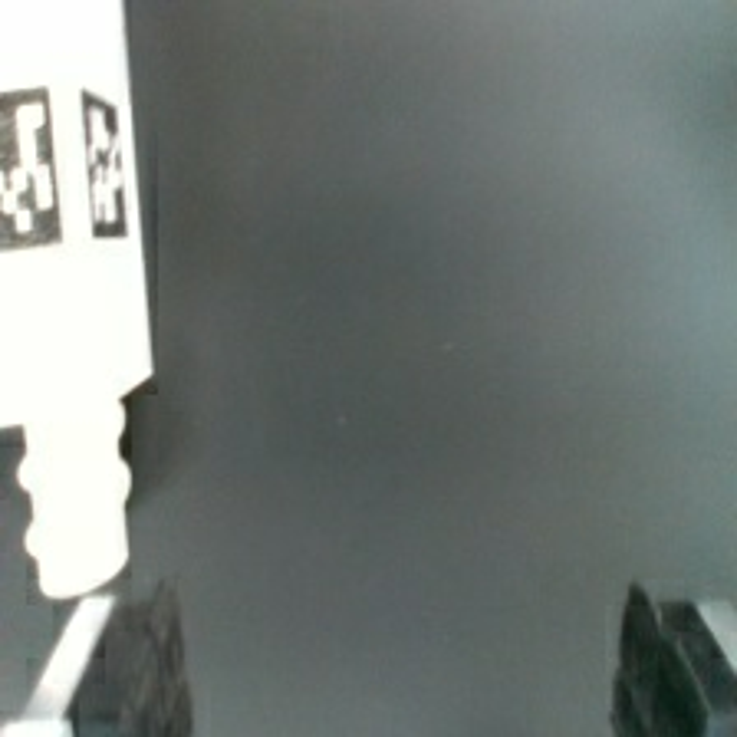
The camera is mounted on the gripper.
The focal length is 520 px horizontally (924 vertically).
Q1. Find the depth of point (590, 182). (in cm) Return JSON.
A1. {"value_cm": 14.7}

Q2. Identify the one closer to the camera: point (54, 409) or point (445, 564). Return JSON.
A2. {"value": "point (54, 409)"}

Q3. distance from camera to point (383, 505)? (in cm) Return JSON.
A3. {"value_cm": 15.3}

Q4. How far does the camera sit from point (491, 649)? (in cm) Return JSON.
A4. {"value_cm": 15.6}

Q5. What depth does the camera see point (712, 389) at? (in cm) Return JSON.
A5. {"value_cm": 15.1}

Q6. How far is point (445, 564) away from point (590, 182)? (in cm) Return JSON.
A6. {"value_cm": 7.4}

Q7. Quick check: how far is point (491, 649) from point (712, 389)? (in cm) Return JSON.
A7. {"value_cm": 7.7}

